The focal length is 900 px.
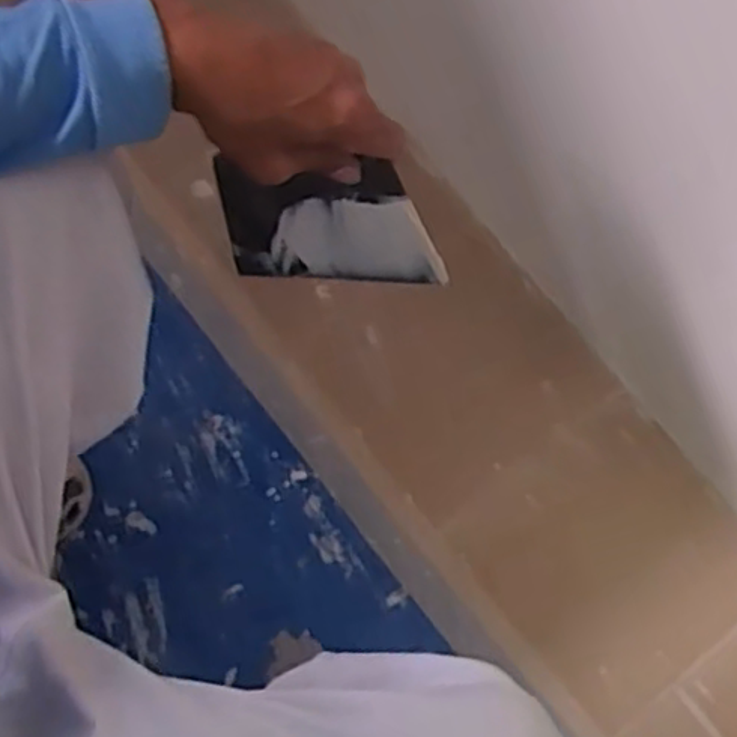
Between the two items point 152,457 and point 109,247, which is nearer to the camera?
point 109,247

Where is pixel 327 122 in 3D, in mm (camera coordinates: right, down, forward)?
(-21, -123, 443)

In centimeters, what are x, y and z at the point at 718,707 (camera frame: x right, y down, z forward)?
(27.0, 26.1, 69.3)

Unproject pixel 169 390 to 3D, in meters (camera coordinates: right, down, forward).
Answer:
(-0.169, 0.018, 0.777)

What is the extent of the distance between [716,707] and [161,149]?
0.659 metres

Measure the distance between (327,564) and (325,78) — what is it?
431 millimetres

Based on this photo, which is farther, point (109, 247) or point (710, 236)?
point (710, 236)

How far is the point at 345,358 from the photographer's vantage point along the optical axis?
798 millimetres

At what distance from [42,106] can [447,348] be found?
0.451m

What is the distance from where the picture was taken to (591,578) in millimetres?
735

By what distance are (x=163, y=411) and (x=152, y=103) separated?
39.2 cm

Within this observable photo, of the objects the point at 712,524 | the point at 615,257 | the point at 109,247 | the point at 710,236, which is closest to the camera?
the point at 109,247

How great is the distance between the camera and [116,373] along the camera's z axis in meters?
0.505

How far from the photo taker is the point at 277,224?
0.560 m

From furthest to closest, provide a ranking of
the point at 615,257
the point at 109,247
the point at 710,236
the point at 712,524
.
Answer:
1. the point at 712,524
2. the point at 615,257
3. the point at 710,236
4. the point at 109,247

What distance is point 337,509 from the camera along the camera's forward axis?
2.474ft

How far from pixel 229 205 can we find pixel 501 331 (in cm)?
31.0

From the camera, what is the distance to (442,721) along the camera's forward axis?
386 millimetres

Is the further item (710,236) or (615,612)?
(615,612)

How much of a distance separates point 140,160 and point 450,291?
305mm

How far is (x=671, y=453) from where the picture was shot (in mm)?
750

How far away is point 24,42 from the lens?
1.299 feet

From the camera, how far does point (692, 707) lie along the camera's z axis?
27.27 inches
